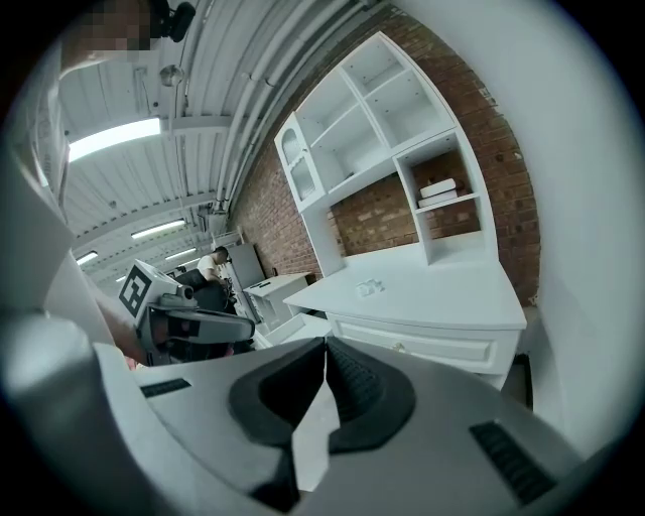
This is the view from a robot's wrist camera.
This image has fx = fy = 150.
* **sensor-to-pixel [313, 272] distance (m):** 1.74
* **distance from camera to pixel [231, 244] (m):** 3.21
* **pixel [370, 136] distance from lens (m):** 0.76
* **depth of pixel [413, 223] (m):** 0.84
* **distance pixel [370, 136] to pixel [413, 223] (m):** 0.59
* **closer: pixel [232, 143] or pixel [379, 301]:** pixel [379, 301]
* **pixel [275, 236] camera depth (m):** 2.13
